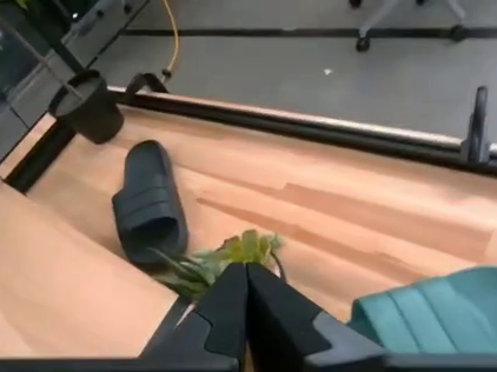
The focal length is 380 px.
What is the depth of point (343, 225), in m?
0.44
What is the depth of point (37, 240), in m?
0.41
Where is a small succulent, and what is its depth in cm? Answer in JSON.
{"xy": [196, 270], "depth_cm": 37.2}
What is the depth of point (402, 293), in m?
0.31
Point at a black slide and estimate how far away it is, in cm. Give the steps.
Position in the image: (151, 223)
Edge pixels: (115, 213), (178, 196)
Size in the image = √((178 - 115)² + (213 - 196)²) = 65 px
Real size ≈ 9.0 cm
Distance from the camera = focal length · real size / size in the image = 380 · 9.0 / 65 = 52.6 cm
